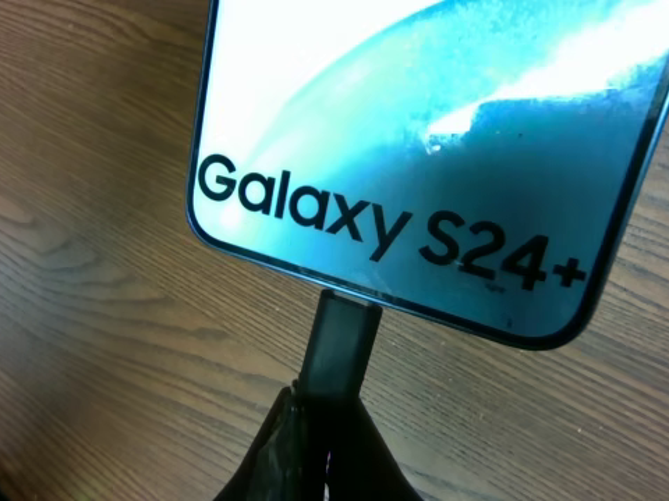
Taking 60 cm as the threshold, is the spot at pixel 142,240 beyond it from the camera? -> nope
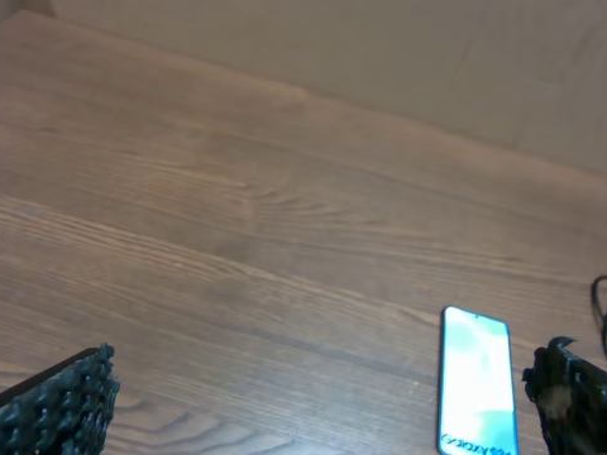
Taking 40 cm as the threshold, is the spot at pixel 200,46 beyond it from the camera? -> yep
